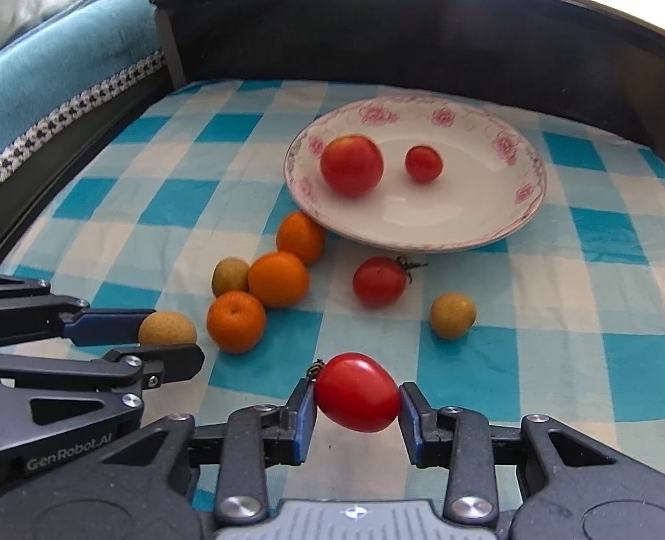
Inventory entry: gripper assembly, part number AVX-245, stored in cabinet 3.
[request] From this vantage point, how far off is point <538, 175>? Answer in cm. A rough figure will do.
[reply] roughly 24 cm
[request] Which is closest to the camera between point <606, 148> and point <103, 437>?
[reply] point <103, 437>
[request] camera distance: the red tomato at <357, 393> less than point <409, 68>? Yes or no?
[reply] yes
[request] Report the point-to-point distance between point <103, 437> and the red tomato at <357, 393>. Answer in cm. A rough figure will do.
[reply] roughly 8 cm
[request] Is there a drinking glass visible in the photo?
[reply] No, there is not.
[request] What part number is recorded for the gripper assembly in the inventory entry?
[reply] The recorded part number is AVX-245.
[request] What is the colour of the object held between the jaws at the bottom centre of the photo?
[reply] Red.
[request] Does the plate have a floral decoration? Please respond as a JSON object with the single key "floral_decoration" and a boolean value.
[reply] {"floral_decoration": true}
